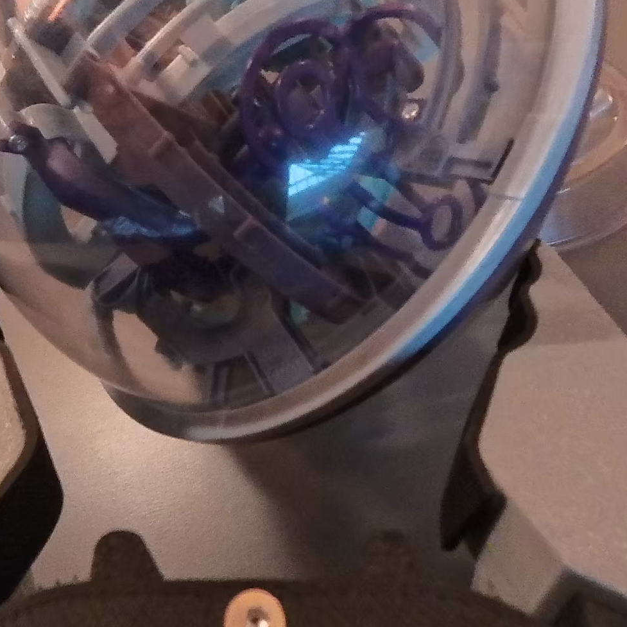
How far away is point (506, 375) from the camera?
90 mm

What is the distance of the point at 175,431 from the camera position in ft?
0.366

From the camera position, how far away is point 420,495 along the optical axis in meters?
0.167

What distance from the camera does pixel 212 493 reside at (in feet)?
0.591

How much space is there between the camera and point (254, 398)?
0.334 feet

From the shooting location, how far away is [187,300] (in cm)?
9.6

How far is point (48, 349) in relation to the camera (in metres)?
0.226

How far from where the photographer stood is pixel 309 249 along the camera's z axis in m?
0.092

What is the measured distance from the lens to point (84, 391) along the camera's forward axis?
8.29 inches
